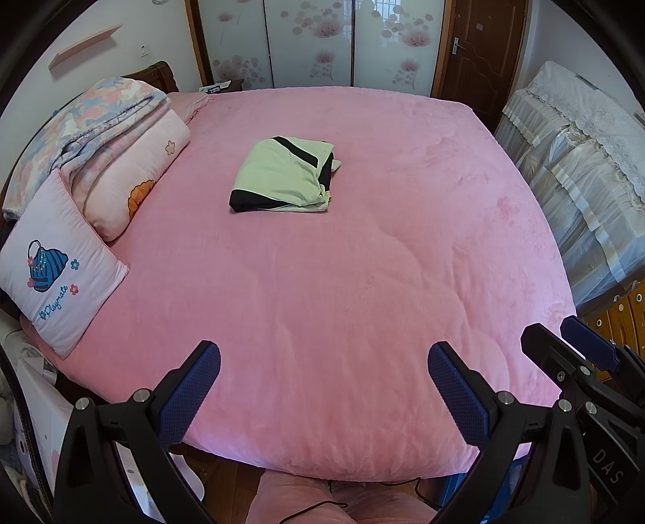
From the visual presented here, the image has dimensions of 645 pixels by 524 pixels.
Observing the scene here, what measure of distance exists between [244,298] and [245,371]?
155 millimetres

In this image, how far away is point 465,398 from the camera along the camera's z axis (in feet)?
0.226

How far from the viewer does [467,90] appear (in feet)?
6.050

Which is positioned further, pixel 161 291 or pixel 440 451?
pixel 161 291

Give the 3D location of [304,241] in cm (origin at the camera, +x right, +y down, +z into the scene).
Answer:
(-4.1, -7.5, 58.4)

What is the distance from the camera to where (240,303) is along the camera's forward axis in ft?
1.650

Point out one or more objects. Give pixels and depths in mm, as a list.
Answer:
- pink bed cover [343,302]: 499 mm

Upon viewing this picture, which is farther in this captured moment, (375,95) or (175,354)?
(375,95)

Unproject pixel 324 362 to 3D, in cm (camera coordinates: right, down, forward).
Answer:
(0.5, 16.4, 43.8)

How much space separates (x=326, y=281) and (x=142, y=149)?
0.808 meters

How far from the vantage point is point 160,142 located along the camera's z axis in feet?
2.325

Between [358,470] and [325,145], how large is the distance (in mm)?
841

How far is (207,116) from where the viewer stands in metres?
1.075

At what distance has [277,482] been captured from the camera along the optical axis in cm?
37.1

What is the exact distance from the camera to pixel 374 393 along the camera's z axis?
402 mm

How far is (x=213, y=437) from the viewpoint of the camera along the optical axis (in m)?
0.361

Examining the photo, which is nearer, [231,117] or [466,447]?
[466,447]

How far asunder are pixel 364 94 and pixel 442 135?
1.879ft
